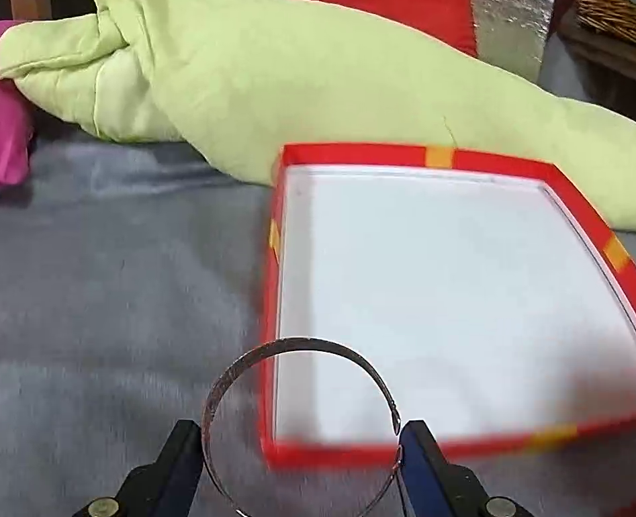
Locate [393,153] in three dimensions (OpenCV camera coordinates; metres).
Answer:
(0.067, -0.095, 0.357)

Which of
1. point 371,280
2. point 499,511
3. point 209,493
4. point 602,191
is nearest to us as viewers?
point 499,511

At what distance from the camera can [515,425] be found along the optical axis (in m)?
0.184

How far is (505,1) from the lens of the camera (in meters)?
0.747

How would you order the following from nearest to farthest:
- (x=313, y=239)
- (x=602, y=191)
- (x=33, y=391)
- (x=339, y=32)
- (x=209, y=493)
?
(x=209, y=493) → (x=33, y=391) → (x=313, y=239) → (x=339, y=32) → (x=602, y=191)

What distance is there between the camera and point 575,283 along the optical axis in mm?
283

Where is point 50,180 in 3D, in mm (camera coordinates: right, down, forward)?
(-286, -96, 375)

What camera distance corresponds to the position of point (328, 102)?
335mm

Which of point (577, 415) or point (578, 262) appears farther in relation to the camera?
point (578, 262)

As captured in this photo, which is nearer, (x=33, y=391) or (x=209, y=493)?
(x=209, y=493)

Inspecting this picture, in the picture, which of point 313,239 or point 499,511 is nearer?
point 499,511

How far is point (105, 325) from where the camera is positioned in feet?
0.742

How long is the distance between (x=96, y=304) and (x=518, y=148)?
15.13 inches

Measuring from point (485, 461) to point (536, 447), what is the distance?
0.091 ft

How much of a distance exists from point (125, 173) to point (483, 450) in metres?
0.393

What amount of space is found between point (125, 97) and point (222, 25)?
10.6cm

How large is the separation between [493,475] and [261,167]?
0.978ft

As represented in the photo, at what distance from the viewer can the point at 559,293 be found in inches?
10.57

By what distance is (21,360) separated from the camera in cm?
19.7

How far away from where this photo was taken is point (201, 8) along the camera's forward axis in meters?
0.324

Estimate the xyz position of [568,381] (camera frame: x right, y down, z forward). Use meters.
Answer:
(0.151, 0.067, 0.206)

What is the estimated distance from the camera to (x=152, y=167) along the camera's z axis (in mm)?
385

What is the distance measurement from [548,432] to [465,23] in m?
0.871
